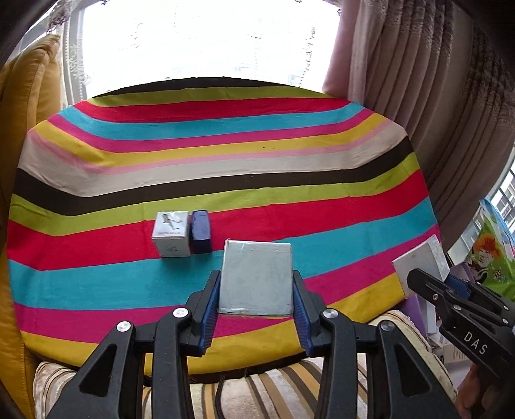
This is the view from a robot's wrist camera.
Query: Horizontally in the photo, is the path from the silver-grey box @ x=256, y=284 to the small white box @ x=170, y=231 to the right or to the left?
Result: left
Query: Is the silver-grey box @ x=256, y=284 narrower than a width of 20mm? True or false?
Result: False.
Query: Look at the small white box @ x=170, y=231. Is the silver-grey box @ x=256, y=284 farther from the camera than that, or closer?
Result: closer
